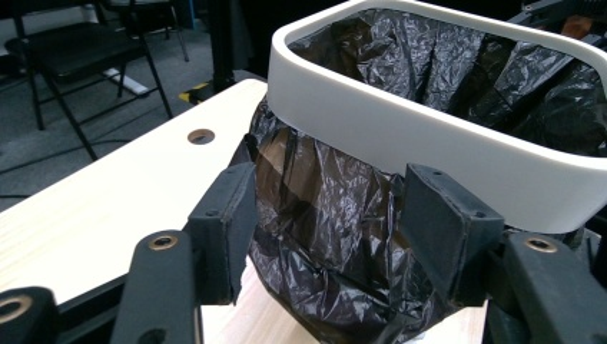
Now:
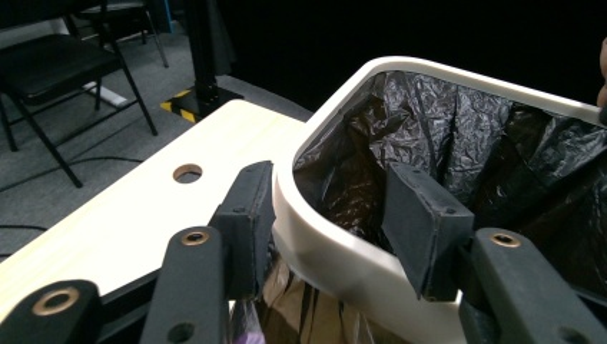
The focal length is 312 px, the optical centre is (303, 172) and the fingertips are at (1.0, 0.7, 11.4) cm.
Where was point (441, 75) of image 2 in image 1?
[424, 12]
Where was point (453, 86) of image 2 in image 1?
[434, 22]
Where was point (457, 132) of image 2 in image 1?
[435, 59]
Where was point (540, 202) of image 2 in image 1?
[505, 119]
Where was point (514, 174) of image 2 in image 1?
[483, 95]
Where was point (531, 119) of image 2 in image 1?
[502, 49]
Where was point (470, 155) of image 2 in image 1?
[445, 79]
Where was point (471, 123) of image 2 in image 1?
[448, 52]
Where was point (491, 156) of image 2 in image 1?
[464, 80]
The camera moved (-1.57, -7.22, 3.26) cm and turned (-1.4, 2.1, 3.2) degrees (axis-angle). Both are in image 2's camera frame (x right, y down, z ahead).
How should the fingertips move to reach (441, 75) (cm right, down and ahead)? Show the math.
Same point in image 1: (424, 12)
Lens distortion: small
Corrected for the turn = (424, 12) rotated by (1.4, -2.1, -3.2) degrees = (403, -2)
Parallax in y = -2 − 75 = -77 px
Pixels from centre = -2 − 172 = -174 px
Depth = (focal length × move down − pixels from centre × move ahead) ÷ parallax = (312 × (-7.22) − (-174) × 3.26) ÷ (-77) = (-2252.64 − (-567.24)) ÷ (-77) = -1685.4 ÷ (-77) = 21.9 cm
Right of the camera ≈ 9.8 cm
Down from the camera ≈ -6.8 cm
From the fingertips = (right, down, depth) − fingertips = (9.8, -6.8, 21.9) − (1.0, 0.7, 11.4) = (8.8, -7.5, 10.5) cm
If I closed now, would that point be between the fingertips? no
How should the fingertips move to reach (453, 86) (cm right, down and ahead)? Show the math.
Same point in image 1: (434, 22)
Lens distortion: small
Corrected for the turn = (434, 22) rotated by (1.4, -2.1, -3.2) degrees = (414, 8)
Parallax in y = 8 − 86 = -78 px
Pixels from centre = 8 − 172 = -164 px
Depth = (focal length × move down − pixels from centre × move ahead) ÷ parallax = (312 × (-7.22) − (-164) × 3.26) ÷ (-78) = (-2252.64 − (-534.64)) ÷ (-78) = -1718 ÷ (-78) = 22.0 cm
Right of the camera = (x − centre x) × depth ÷ focal length = (453 − 303) × 22.0 ÷ 312 = 10.6 cm
Down from the camera = (y − centre y) × depth ÷ focal length = (86 − 172) × 22.0 ÷ 312 = -6.1 cm
From the fingertips = (right, down, depth) − fingertips = (10.6, -6.1, 22.0) − (1.0, 0.7, 11.4) = (9.6, -6.8, 10.6) cm
If I closed now, would that point be between the fingertips? no
